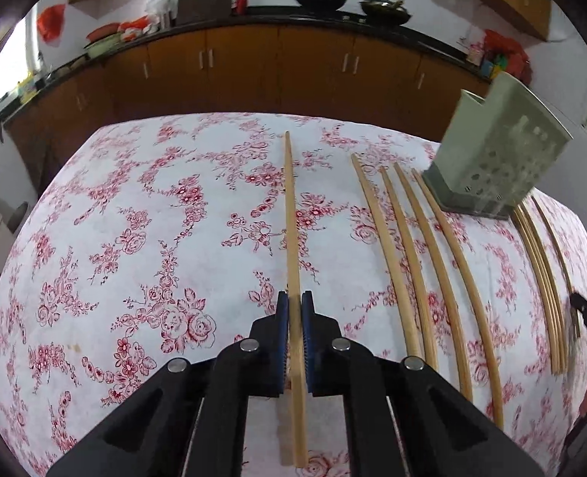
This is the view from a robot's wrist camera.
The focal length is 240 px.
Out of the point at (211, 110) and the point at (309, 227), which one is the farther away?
the point at (211, 110)
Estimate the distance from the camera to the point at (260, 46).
89.3cm
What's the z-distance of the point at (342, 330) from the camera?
12.4cm
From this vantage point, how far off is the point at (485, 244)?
17.1cm
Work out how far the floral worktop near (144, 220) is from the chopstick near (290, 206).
11.6cm
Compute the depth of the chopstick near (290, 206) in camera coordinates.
16.9cm
